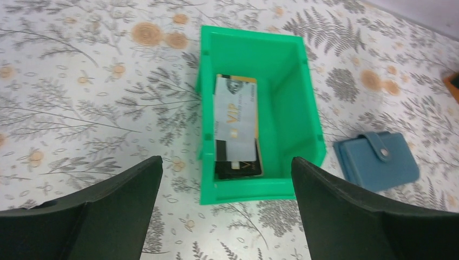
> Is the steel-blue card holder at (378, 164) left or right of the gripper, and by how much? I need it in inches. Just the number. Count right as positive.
7.8
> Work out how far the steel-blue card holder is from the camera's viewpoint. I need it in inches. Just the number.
12.1
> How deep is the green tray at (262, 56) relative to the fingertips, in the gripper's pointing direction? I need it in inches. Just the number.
6.7
